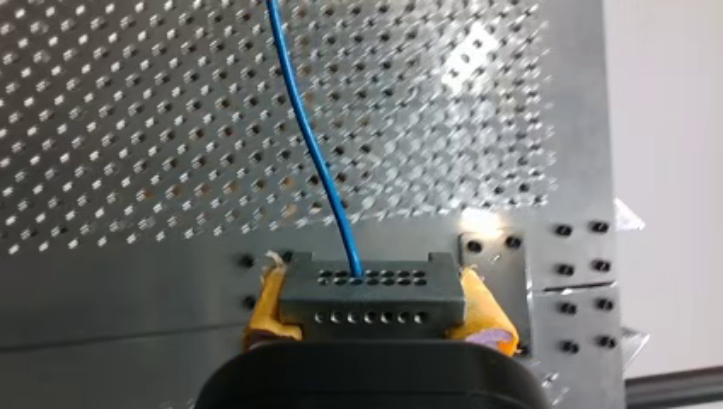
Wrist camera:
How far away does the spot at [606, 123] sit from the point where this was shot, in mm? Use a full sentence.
The z-distance from the camera to the spot at [606, 123] is 397 mm.
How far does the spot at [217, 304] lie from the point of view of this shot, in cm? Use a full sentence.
The range from the camera to the spot at [217, 304] is 37.2 cm.
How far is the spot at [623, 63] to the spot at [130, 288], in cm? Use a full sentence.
Taking depth into account, the spot at [623, 63] and the spot at [130, 288] are 41.6 cm apart.
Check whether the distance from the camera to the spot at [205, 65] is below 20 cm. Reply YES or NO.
NO.
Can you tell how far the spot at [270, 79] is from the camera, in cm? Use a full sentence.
The range from the camera to the spot at [270, 79] is 37.0 cm.
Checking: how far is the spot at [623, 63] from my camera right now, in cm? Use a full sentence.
The camera is separated from the spot at [623, 63] by 41.5 cm.
